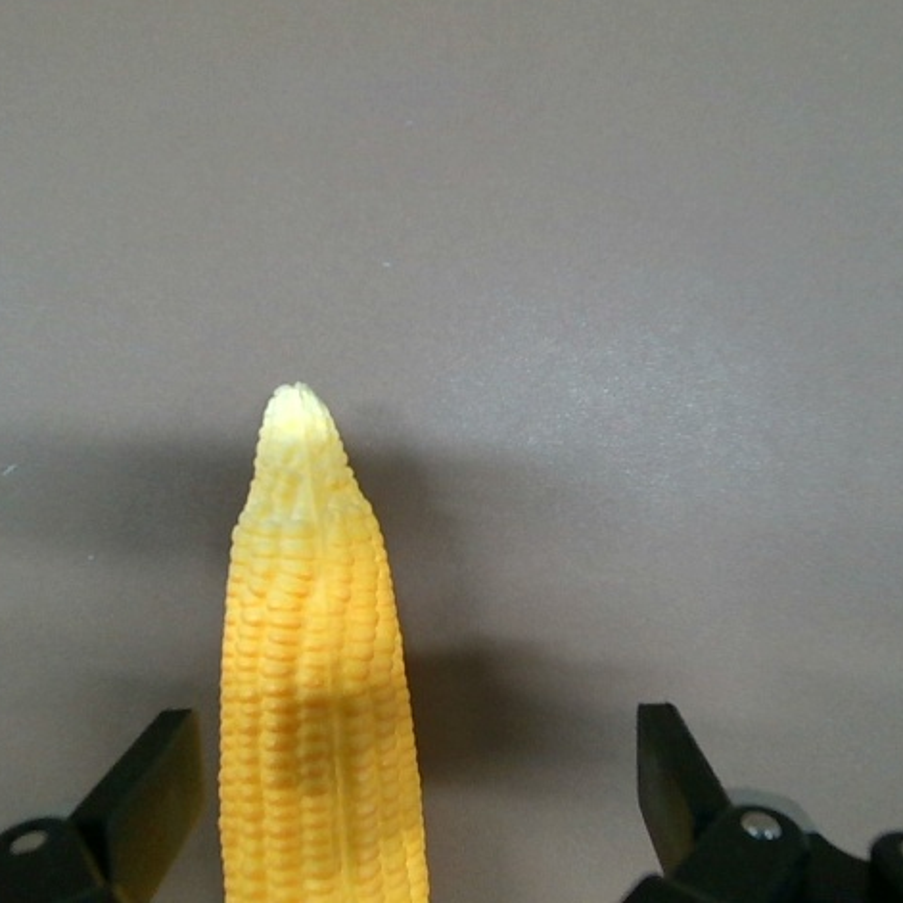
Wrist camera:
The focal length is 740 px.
shift to point the jaws at the corn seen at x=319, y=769 (inches; count right and up as positive) = -0.9, -0.5
